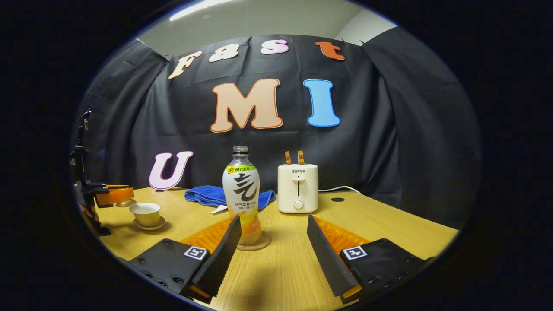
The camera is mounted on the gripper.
What depth does the camera see point <324, 207> at, in centimetres? Return JSON.
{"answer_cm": 47.7}
What distance is point <368, 218> from the camera at, in centimetres? Return JSON.
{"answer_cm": 31.3}
please estimate depth for point <239, 143>
Report lengths in centimetres. Return JSON.
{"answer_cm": 71.6}
Need depth of point <229, 230> from the camera. Report lengths in centimetres. Return JSON.
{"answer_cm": 10.6}
Report the depth value at point <384, 100>. Report lengths in centimetres. Return JSON.
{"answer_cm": 58.9}
Point <249, 86> is how far from the camera, in centimetres? Return JSON.
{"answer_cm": 67.3}
Taking depth into account, what's the distance between point <368, 218> and point <324, 207>, in centimetres? Return JSON.
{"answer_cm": 18.9}
How far does point <273, 87> lie from the point of view of this shot, in centimetres? Return JSON.
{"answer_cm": 66.4}
